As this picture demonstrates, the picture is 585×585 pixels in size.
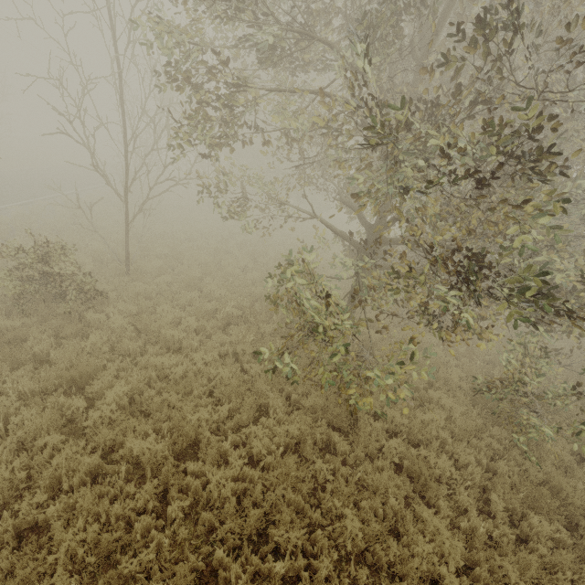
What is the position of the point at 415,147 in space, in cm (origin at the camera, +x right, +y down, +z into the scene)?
(198, -234, 472)

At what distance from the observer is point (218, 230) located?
19328 millimetres

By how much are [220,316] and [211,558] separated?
6055mm

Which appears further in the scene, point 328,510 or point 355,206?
point 355,206

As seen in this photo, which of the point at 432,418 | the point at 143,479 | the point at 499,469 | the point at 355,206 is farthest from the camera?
the point at 355,206

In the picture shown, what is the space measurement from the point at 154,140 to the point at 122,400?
26.2 ft

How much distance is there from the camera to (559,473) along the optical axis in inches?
252

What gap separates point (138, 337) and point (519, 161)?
29.3 ft

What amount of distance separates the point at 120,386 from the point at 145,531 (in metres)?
2.90

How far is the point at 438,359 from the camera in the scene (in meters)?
8.99

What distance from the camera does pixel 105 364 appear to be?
7.41 meters

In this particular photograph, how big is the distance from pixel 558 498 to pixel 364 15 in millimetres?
9789

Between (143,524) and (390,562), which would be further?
(390,562)

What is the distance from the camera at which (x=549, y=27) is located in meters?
4.16

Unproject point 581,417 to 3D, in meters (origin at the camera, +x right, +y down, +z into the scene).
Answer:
(7.96, 3.43, 8.05)

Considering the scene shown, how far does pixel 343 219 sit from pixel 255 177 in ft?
74.3

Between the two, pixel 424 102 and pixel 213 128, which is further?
pixel 213 128

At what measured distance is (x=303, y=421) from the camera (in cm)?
612

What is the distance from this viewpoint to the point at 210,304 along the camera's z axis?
32.0 feet

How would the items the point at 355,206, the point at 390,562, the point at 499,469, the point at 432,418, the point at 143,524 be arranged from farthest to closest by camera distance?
the point at 355,206 → the point at 432,418 → the point at 499,469 → the point at 390,562 → the point at 143,524

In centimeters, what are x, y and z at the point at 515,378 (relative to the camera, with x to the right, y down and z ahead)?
(488, 189, 641)

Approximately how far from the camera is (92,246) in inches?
510

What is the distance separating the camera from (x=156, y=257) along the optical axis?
45.3ft
